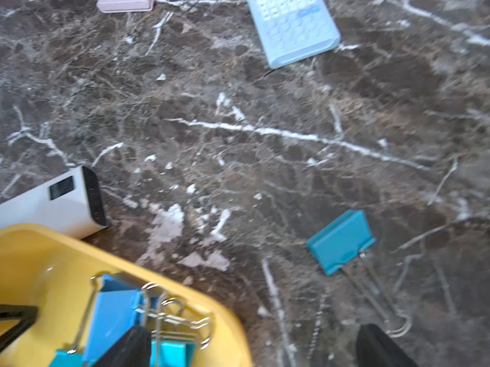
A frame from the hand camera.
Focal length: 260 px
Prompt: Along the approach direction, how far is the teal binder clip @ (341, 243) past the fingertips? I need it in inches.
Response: 4.5 inches.

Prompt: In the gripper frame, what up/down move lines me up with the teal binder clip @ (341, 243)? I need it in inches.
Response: 1.7 inches down.

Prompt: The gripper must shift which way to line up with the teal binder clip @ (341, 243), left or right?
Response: Right.

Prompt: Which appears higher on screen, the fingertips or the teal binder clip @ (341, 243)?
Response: The teal binder clip @ (341, 243).

